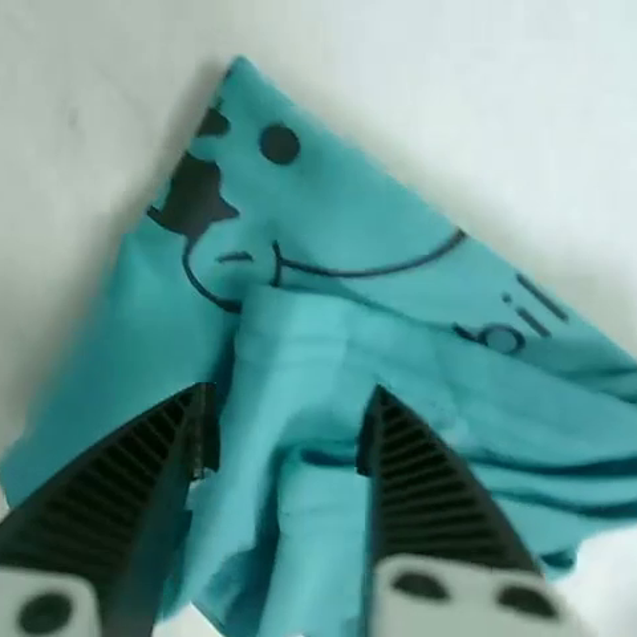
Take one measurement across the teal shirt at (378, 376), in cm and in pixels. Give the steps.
Real size ≈ 14.2 cm
Edges: (200, 611), (481, 242)
Apparent size = sqrt((481 - 200)^2 + (611 - 242)^2) = 464 px
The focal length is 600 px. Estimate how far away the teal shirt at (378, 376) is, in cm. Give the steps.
Distance from the camera = focal length * real size / apparent size = 600 * 14.2 / 464 = 18.4 cm
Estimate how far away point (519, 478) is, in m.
0.183
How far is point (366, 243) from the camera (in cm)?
16.5
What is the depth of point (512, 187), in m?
0.172
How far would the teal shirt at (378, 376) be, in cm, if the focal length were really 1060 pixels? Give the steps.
Distance from the camera = focal length * real size / apparent size = 1060 * 14.2 / 464 = 32.4 cm
